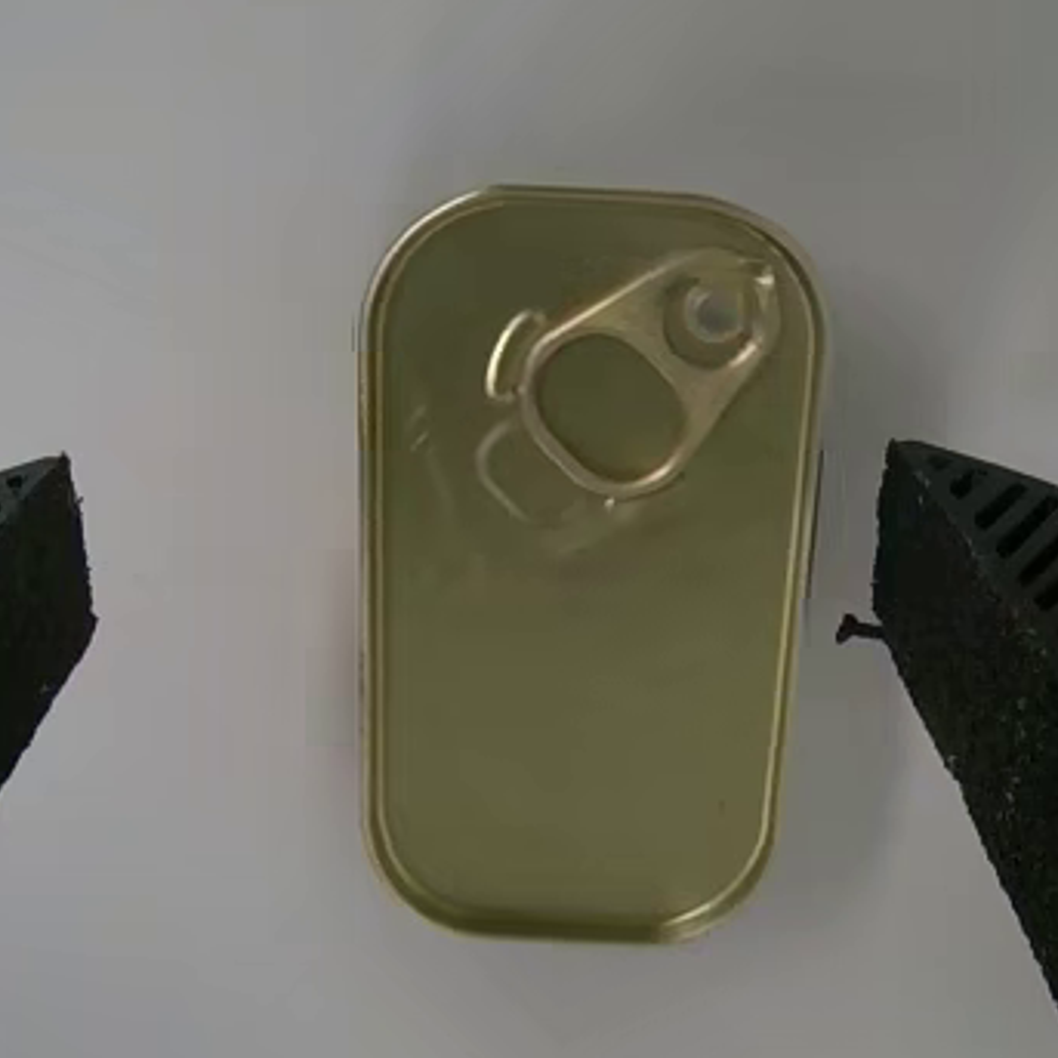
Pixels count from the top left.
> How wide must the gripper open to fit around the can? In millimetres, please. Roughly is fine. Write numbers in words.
fifty-eight millimetres
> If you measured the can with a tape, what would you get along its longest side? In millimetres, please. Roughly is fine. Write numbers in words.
one hundred four millimetres
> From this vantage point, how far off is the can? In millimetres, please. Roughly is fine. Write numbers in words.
one hundred fifty-two millimetres
